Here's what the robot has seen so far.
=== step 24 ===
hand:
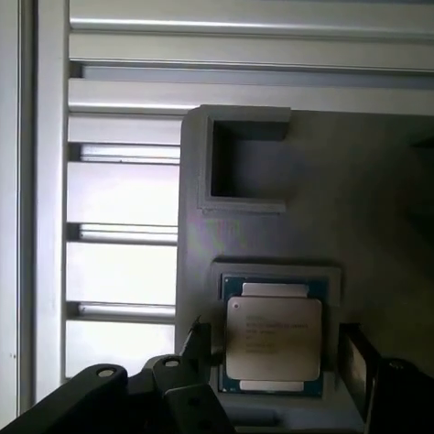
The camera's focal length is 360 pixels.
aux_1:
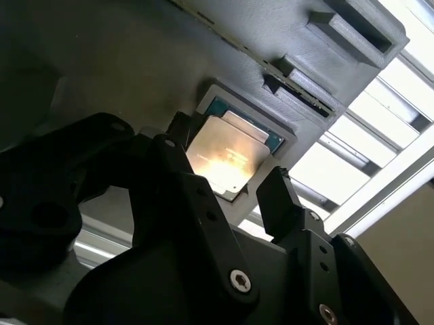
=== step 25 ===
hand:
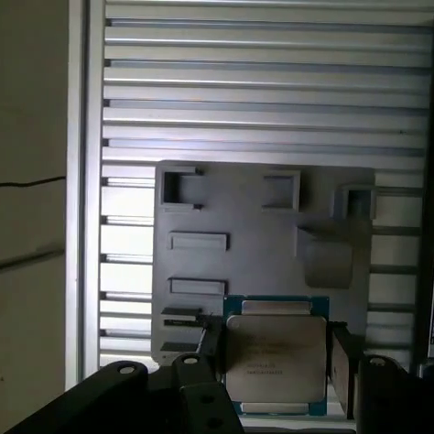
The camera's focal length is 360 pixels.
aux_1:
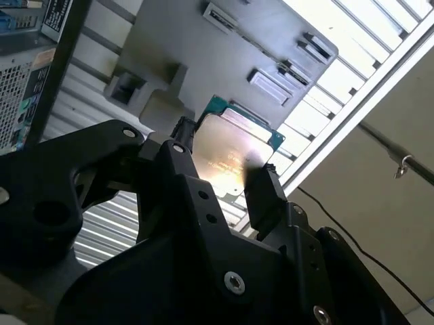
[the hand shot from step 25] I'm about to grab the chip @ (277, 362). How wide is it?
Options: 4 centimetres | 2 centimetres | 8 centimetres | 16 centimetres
4 centimetres

